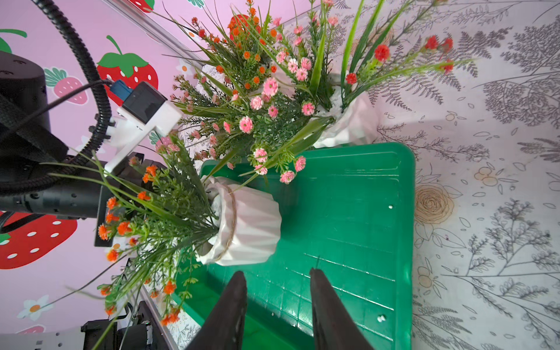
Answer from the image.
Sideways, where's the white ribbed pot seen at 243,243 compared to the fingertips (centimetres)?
The lateral move that lines the hand up with the white ribbed pot seen at 243,243 is 3.5 cm left.
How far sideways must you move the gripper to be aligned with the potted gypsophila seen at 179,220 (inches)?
Measured left/right from the fingertips, the potted gypsophila seen at 179,220 sits 3.4 in left.
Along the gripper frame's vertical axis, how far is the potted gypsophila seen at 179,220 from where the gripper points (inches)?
The up/down offset of the potted gypsophila seen at 179,220 from the tool axis, in the end effector's frame, is 1.0 in down.
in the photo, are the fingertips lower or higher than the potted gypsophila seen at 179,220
The fingertips are lower in the photo.
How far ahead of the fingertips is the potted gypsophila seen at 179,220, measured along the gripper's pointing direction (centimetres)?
The approach-axis offset between the TCP and the potted gypsophila seen at 179,220 is 7.4 cm.
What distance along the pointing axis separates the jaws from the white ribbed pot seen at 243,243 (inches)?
The fingertips would come level with the white ribbed pot seen at 243,243 after a forward move of 3.4 in.
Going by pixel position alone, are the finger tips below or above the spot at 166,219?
The finger tips appear below the spot at 166,219 in the image.
